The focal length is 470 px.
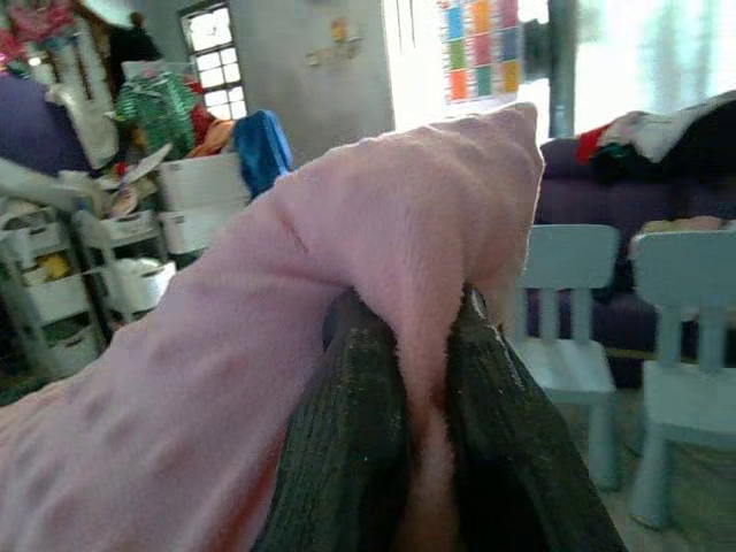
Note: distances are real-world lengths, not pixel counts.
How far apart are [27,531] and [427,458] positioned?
9.4 centimetres

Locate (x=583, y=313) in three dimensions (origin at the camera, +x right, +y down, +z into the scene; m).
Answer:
(0.610, 0.132, 1.321)

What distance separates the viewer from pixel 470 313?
0.075m

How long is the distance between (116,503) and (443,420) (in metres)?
0.069

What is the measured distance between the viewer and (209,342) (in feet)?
0.351

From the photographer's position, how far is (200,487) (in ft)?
0.280

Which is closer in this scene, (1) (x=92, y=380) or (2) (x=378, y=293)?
(2) (x=378, y=293)

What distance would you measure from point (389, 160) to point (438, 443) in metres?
0.058

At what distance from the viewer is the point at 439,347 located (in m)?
0.071

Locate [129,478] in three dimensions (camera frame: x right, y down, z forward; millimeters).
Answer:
(-48, 43, 93)

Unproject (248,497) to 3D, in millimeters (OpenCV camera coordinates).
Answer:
(-21, 41, 83)

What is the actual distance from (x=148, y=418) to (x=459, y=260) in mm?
75

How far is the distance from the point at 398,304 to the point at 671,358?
1340mm

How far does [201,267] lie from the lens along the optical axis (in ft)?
0.416

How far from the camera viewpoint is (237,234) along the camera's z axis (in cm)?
12.4

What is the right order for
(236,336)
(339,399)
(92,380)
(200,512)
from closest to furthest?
(339,399) → (200,512) → (236,336) → (92,380)

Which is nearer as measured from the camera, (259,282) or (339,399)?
(339,399)

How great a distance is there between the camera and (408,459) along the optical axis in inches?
2.46

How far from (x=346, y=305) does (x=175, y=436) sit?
4.5cm

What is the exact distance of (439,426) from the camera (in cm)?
6.7

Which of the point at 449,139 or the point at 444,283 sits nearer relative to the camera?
the point at 444,283

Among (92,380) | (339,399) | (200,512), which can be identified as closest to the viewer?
(339,399)

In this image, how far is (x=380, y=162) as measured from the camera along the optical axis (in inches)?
3.91
